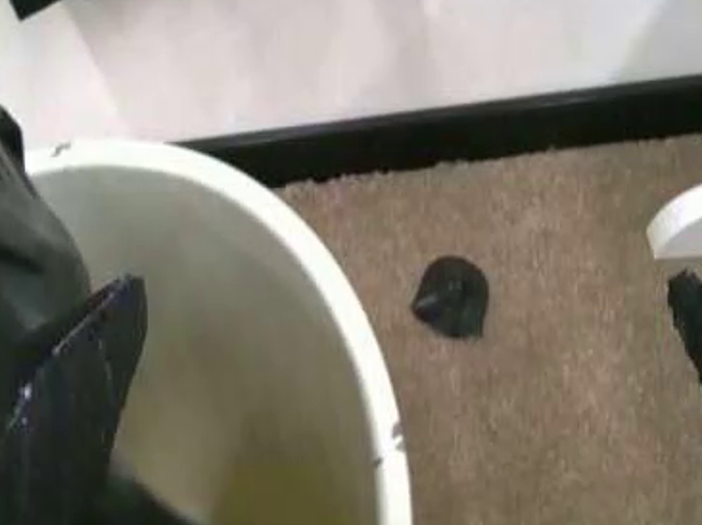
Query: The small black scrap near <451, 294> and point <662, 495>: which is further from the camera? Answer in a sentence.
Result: In terms of distance to the camera, between the small black scrap near <451, 294> and point <662, 495> the larger belongs to the small black scrap near <451, 294>.
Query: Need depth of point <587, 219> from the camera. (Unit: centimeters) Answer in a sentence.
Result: From where the picture was taken, point <587, 219> is about 57 centimeters away.
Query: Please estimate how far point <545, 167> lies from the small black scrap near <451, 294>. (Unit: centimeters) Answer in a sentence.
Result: The distance of point <545, 167> from the small black scrap near <451, 294> is about 14 centimeters.
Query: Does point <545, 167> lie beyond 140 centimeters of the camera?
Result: No.
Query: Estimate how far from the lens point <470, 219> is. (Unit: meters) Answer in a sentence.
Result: The camera is separated from point <470, 219> by 0.58 meters.
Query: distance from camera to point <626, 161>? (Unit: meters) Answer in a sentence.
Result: Measured from the camera, point <626, 161> is 0.60 meters away.
